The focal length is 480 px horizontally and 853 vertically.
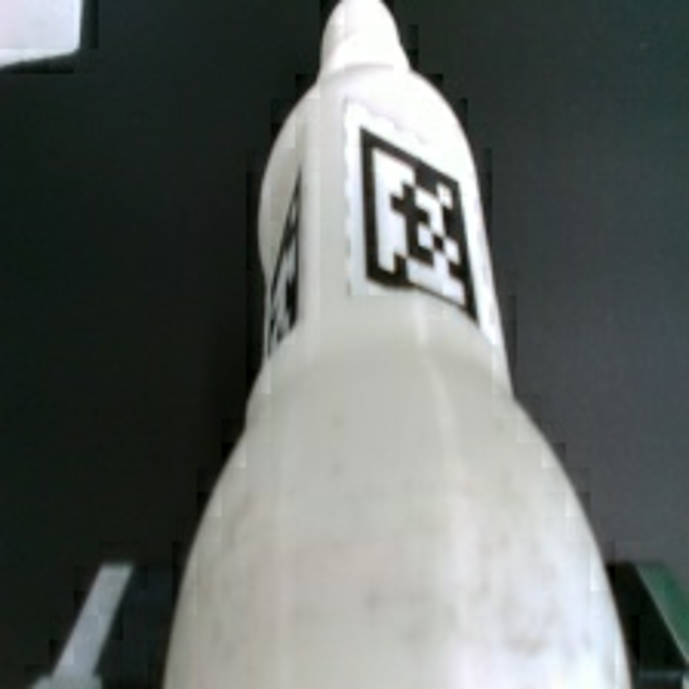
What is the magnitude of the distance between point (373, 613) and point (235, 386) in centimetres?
7.8

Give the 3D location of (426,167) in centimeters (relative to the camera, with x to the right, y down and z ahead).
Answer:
(1.3, -1.7, 8.4)

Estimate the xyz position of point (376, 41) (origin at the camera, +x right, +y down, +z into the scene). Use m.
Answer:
(0.006, -0.036, 0.105)

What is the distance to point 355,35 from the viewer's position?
10.8cm

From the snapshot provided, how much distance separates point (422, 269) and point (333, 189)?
0.052 ft

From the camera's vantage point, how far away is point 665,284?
126 mm

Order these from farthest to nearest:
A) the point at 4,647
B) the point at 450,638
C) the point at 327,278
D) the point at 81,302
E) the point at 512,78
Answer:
the point at 512,78 > the point at 81,302 > the point at 4,647 > the point at 327,278 > the point at 450,638

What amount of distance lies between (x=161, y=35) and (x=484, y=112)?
3.85 inches

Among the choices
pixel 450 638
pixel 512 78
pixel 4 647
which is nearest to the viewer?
pixel 450 638

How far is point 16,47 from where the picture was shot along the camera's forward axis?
146mm

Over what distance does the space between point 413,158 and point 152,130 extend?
0.087 m

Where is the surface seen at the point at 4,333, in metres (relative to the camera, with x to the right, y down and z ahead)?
(-0.084, -0.001, 0.119)

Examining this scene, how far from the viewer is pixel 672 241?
0.426ft

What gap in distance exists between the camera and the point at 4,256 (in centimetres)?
12.5

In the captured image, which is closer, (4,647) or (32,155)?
(4,647)

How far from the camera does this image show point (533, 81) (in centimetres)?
14.5

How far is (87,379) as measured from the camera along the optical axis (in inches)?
4.54

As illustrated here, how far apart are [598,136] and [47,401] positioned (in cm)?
15.0

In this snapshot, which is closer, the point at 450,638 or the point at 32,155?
the point at 450,638

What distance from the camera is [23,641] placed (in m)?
0.098

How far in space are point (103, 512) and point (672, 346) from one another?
0.446ft

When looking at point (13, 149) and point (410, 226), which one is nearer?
point (410, 226)

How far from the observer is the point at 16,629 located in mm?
99
